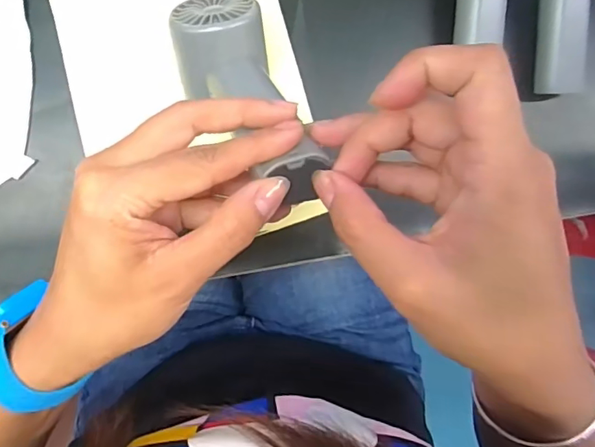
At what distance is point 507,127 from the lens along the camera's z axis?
0.521 ft

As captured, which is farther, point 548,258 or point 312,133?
point 312,133

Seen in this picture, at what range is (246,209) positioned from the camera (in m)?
0.19

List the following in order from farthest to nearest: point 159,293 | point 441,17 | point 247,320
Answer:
1. point 247,320
2. point 441,17
3. point 159,293

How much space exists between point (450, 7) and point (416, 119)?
7.96 inches

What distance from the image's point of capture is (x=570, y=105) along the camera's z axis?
390mm

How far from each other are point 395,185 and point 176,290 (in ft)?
0.33

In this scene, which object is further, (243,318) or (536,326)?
(243,318)

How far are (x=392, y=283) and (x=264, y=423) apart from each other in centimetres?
13.3

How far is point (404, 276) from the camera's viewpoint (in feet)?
0.57

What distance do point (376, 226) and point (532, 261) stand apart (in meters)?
0.05

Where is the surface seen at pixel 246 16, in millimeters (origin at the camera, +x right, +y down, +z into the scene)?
(-29, -116, 264)

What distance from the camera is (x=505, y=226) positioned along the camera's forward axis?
0.16 meters

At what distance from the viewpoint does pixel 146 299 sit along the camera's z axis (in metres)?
0.19

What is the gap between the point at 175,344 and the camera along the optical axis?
44.8 centimetres

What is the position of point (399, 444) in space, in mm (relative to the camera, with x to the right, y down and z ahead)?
(50, 109, 272)

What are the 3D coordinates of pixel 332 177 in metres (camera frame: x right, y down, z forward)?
(0.013, -0.019, 0.198)

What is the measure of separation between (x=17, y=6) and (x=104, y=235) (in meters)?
0.22

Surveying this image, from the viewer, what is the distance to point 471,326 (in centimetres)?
17.1

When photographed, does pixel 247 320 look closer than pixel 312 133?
No

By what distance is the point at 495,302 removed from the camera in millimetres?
169

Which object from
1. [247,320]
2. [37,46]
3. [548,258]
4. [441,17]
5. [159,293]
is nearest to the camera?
[548,258]

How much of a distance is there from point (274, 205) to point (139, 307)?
0.213 feet
